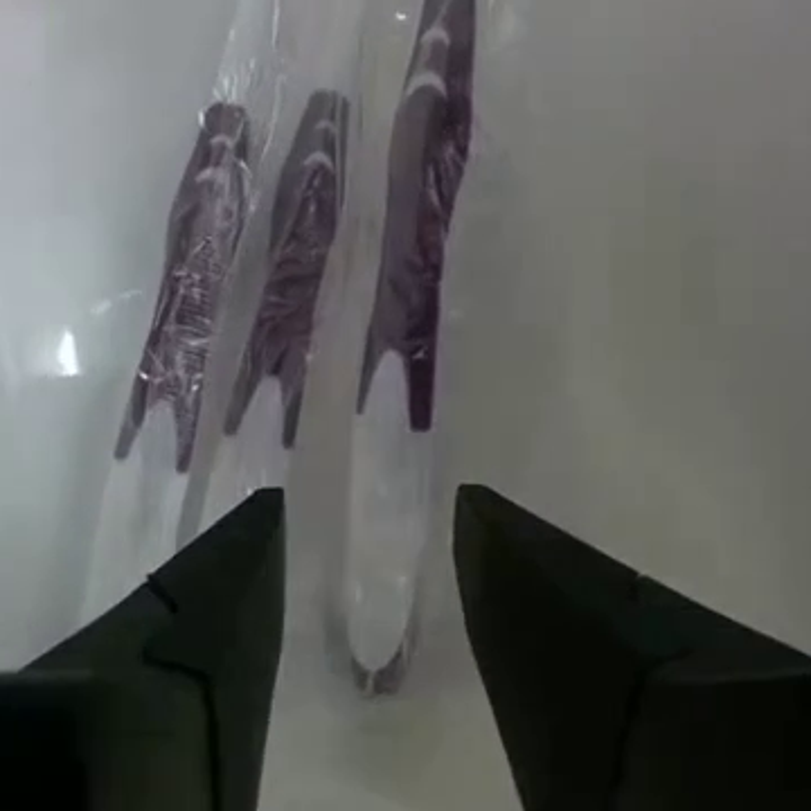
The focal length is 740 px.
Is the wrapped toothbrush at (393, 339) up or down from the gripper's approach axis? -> Up
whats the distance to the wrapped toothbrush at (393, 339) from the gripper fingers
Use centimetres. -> Approximately 3.1 cm
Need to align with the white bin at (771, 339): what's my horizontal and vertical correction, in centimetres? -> 7.7 cm right; 1.8 cm up
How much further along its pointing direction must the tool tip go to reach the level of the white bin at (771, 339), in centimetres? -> Approximately 3.9 cm
